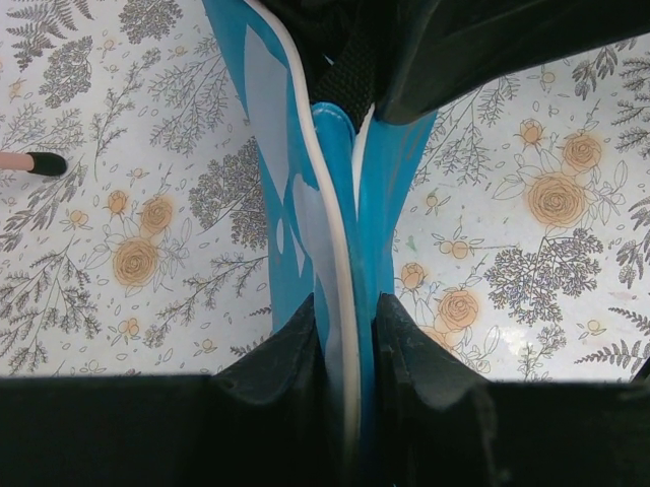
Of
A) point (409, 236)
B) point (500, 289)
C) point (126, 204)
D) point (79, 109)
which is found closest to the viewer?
point (500, 289)

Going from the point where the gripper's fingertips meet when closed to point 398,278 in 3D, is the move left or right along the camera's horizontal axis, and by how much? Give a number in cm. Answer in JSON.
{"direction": "right", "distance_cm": 4.3}

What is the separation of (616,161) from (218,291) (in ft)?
1.014

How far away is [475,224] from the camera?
12.16 inches

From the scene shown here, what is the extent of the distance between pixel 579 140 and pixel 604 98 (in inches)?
1.52

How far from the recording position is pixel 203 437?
35 mm

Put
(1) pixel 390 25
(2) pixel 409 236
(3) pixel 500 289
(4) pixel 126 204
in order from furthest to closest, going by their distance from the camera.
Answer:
(4) pixel 126 204, (2) pixel 409 236, (3) pixel 500 289, (1) pixel 390 25

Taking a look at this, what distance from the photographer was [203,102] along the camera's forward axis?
38.1 centimetres

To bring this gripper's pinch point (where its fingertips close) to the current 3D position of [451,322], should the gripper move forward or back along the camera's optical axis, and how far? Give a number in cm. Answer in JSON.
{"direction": "forward", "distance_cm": 14.9}

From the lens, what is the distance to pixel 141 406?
34mm

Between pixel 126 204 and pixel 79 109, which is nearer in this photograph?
pixel 126 204

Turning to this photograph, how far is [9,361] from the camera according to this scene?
0.368m

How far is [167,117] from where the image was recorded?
387 millimetres

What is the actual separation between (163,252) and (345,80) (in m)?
0.292

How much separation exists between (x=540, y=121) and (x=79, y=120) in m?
0.390

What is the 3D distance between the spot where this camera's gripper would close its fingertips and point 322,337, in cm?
5.1

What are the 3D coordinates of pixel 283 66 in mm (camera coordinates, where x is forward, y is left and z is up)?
(105, 10, 42)

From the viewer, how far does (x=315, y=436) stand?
0.249 ft

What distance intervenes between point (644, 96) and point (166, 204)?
0.378m

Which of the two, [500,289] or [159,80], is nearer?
[500,289]

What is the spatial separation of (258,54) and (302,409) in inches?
3.73

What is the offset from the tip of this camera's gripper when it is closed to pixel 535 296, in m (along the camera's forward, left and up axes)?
(0.140, -0.135, -0.016)

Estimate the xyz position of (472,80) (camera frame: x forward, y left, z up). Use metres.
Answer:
(0.101, -0.035, 0.039)

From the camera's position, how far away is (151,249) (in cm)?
36.2

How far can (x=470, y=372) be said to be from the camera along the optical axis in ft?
0.258

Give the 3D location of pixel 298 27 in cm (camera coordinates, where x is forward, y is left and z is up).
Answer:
(10.8, 0.6, 5.3)

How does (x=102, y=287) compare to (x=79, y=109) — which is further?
(x=79, y=109)
